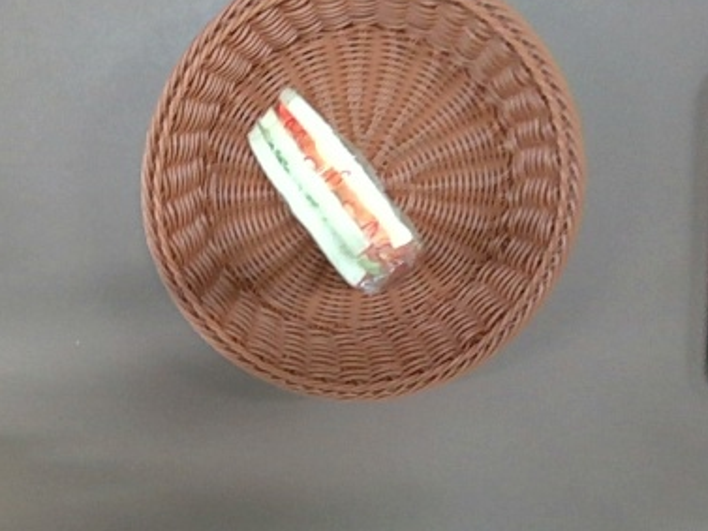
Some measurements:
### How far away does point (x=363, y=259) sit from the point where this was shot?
0.429 metres

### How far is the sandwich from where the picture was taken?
0.448 metres

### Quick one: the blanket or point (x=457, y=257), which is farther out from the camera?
blanket not found

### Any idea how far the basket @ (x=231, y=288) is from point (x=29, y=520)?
0.277 metres

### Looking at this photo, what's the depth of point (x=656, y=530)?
0.624 metres

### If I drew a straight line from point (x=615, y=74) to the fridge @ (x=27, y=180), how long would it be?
not found

